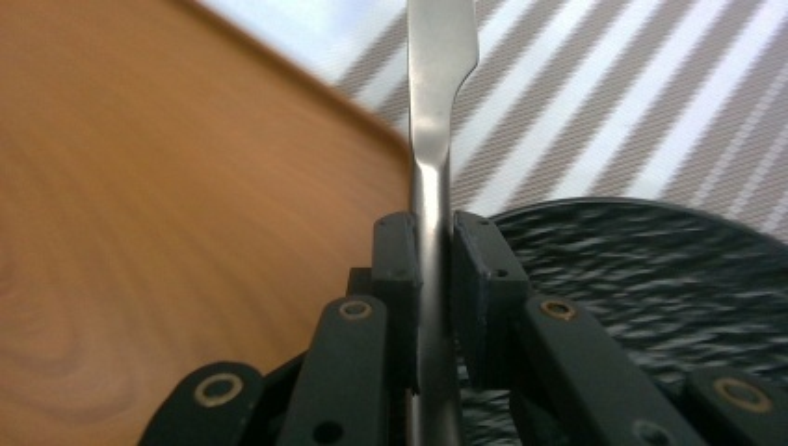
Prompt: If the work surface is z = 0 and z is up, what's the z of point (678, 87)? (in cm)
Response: It's 0.0 centimetres up.

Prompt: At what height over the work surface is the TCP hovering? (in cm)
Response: I'd estimate 4.3 centimetres.

